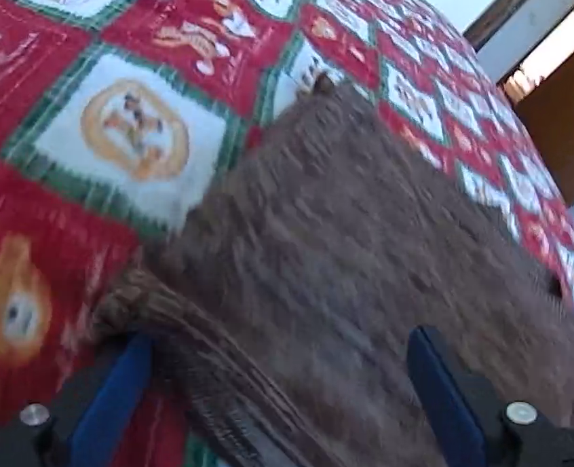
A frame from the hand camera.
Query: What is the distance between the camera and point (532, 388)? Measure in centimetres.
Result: approx. 20.4 centimetres
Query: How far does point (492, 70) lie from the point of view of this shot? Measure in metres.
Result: approx. 3.662 metres
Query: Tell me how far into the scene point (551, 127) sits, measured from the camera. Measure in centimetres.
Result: approx. 219.5 centimetres
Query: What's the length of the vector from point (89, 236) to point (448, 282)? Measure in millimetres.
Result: approx. 182 millimetres
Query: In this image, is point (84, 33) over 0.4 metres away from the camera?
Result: no
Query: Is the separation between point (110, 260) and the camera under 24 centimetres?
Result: yes
